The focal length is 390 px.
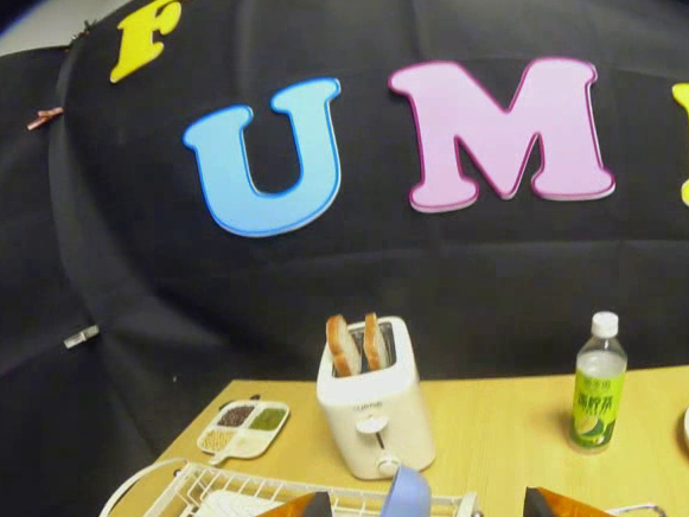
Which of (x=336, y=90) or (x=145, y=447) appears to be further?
(x=145, y=447)

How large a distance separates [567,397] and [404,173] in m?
0.483

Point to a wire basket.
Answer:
(649, 515)

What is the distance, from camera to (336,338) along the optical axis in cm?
46.9

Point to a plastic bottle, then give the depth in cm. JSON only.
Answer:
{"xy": [597, 384], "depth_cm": 33.0}

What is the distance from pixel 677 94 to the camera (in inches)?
17.12

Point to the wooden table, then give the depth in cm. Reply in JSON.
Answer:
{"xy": [515, 457], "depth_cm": 39.6}

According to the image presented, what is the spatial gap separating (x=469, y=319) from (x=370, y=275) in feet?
0.633

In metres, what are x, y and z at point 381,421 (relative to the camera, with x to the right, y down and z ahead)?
(0.035, 0.198, 0.379)

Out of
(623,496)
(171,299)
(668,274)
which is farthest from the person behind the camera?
(171,299)

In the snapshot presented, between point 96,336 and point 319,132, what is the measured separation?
2.490 feet

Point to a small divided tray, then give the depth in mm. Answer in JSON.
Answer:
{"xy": [244, 428], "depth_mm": 586}

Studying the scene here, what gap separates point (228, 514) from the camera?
0.395 meters

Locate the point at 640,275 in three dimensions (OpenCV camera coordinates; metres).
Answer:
(0.506, 0.006, 0.534)

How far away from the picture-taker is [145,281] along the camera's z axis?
0.821 m

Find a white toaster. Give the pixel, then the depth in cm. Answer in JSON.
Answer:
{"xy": [375, 410], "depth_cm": 38.7}

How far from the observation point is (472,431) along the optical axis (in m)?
0.474

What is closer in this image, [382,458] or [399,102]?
[382,458]

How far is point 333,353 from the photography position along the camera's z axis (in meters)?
0.466

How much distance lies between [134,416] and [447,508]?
0.888m

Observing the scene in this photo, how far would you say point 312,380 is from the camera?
2.508 ft

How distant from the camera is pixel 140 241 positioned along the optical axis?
2.598 feet
